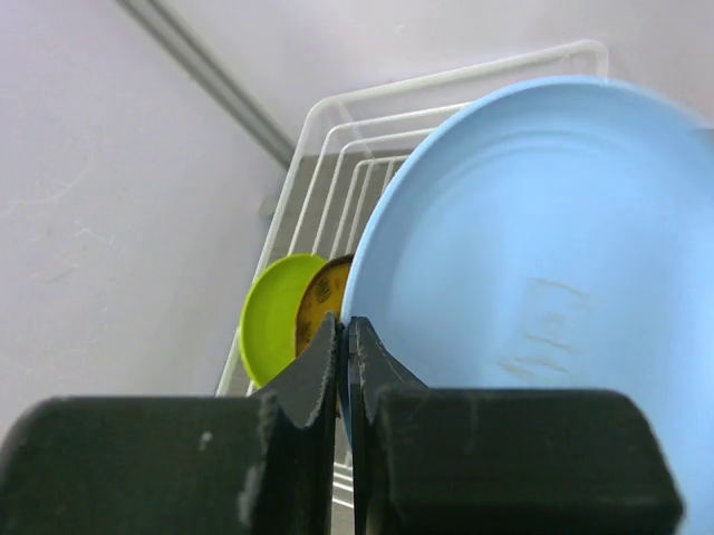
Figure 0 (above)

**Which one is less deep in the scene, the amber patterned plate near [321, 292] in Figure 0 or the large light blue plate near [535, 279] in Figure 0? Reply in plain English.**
Comparing how far the amber patterned plate near [321, 292] in Figure 0 and the large light blue plate near [535, 279] in Figure 0 are from the camera, the nearer is the large light blue plate.

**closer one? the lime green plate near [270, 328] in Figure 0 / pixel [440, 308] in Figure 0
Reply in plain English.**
In the comparison between the lime green plate near [270, 328] in Figure 0 and pixel [440, 308] in Figure 0, the closer to the camera is pixel [440, 308] in Figure 0.

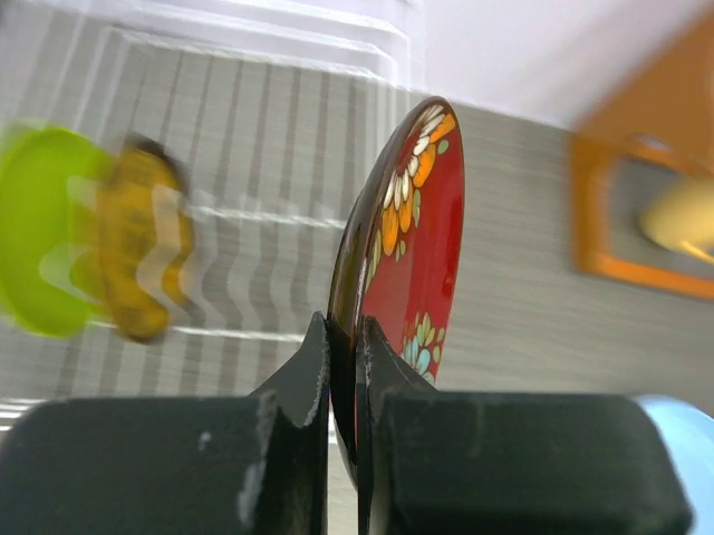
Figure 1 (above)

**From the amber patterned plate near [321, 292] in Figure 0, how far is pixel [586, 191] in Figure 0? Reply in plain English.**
The segment joining the amber patterned plate near [321, 292] in Figure 0 and pixel [586, 191] in Figure 0 has a length of 253mm.

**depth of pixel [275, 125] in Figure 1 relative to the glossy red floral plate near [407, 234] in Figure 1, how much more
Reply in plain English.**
Subtracting the depth of the glossy red floral plate near [407, 234] in Figure 1 from that of pixel [275, 125] in Figure 1 gives 271mm.

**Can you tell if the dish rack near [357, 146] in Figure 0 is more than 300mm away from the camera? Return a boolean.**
true

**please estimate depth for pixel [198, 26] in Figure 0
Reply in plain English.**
The estimated depth of pixel [198, 26] in Figure 0 from the camera is 485mm.

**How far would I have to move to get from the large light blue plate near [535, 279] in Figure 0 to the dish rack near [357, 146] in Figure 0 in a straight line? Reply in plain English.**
The 3D distance between the large light blue plate near [535, 279] in Figure 0 and the dish rack near [357, 146] in Figure 0 comes to 442mm.

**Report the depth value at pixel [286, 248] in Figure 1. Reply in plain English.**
From where the picture was taken, pixel [286, 248] in Figure 1 is about 419mm away.

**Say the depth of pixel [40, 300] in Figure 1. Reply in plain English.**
Pixel [40, 300] in Figure 1 is at a depth of 295mm.

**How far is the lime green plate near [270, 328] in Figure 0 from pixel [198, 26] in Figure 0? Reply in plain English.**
Measured in 3D, the distance from the lime green plate near [270, 328] in Figure 0 to pixel [198, 26] in Figure 0 is 349mm.

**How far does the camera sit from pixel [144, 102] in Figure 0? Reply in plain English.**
Pixel [144, 102] in Figure 0 has a depth from the camera of 480mm.

